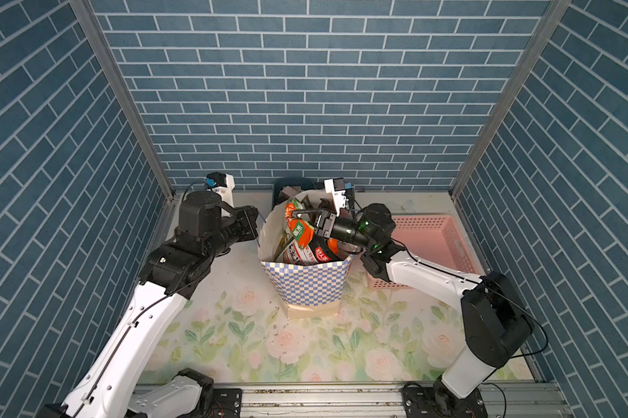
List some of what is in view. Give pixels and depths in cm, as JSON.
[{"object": "teal plastic bin", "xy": [292, 181], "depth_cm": 120.9}, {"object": "aluminium base rail", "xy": [272, 407], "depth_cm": 76.1}]
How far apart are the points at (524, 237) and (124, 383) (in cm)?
103.7
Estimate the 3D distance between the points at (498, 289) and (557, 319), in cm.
47.6
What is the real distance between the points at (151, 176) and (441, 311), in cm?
112.1
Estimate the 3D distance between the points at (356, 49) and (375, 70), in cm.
9.0
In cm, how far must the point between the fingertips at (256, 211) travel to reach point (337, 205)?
18.8
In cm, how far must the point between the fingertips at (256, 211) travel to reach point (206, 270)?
22.9
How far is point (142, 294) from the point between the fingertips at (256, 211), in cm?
31.3
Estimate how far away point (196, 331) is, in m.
0.869
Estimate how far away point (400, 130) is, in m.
1.062
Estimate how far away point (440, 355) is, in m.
0.840
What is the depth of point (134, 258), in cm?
102.4
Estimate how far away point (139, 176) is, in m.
1.061
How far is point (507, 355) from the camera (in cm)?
46.4
